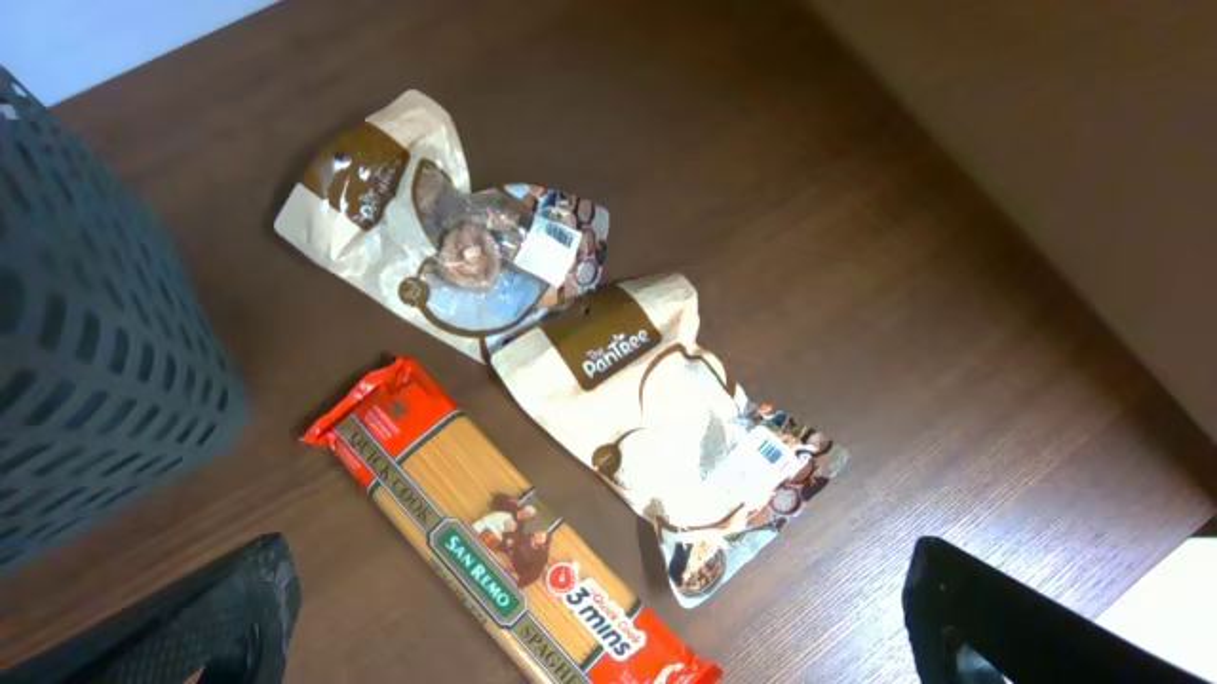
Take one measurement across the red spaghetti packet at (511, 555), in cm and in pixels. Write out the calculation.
Physical span ≈ 8.1 cm
Opposite edges: (464, 603), (554, 513)
Apparent span = √((554 - 464)² + (603 - 513)²) = 127 px
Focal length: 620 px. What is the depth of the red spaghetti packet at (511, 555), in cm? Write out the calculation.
Distance = focal length × physical span / apparent span = 620 × 8.1 / 127 = 39.5 cm
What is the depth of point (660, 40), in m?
0.572
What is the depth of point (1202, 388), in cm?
46.4
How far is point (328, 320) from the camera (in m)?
0.481
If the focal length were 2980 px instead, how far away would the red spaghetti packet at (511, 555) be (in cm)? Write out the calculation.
Distance = focal length × physical span / apparent span = 2980 × 8.1 / 127 = 190.1 cm
